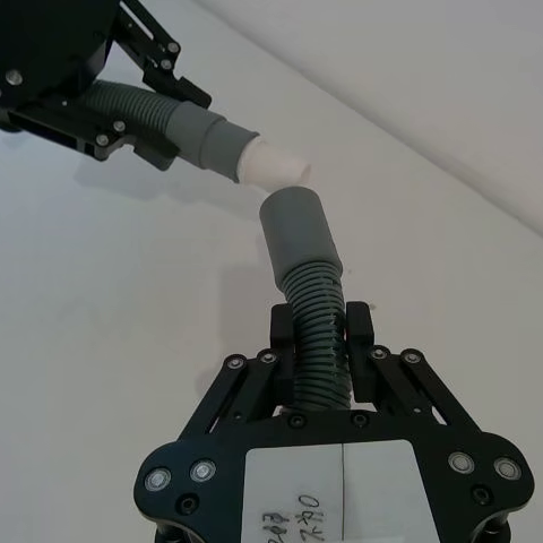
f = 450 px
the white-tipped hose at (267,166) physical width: 1.8 centimeters.
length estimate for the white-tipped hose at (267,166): 2.5 centimeters.
